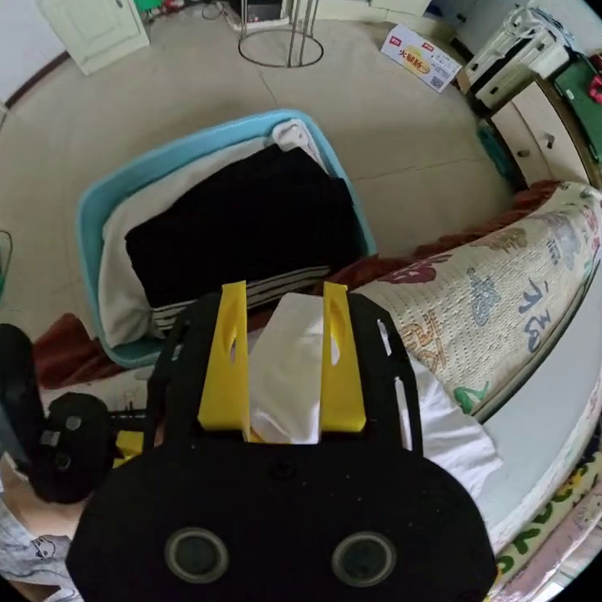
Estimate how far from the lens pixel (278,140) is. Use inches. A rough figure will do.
About 14 inches
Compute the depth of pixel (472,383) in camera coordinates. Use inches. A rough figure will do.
About 8 inches
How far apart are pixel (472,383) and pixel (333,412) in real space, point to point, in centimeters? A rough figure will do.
About 24 centimeters
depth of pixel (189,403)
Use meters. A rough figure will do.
About 0.06 meters
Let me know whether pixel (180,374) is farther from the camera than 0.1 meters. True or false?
False
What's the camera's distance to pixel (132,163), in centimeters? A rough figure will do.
About 30 centimeters
